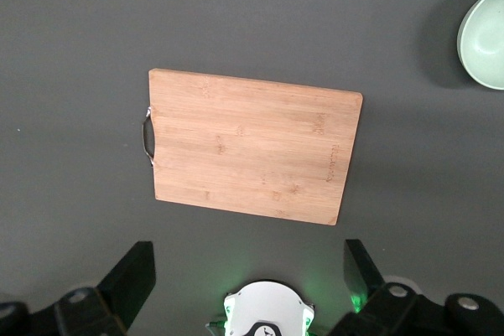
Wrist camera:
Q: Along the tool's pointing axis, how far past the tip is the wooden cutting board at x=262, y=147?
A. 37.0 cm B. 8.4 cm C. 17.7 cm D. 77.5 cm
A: A
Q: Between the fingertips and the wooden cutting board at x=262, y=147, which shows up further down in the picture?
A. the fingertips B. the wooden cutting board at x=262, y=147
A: A
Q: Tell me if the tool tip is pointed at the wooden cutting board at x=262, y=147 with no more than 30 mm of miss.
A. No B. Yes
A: B
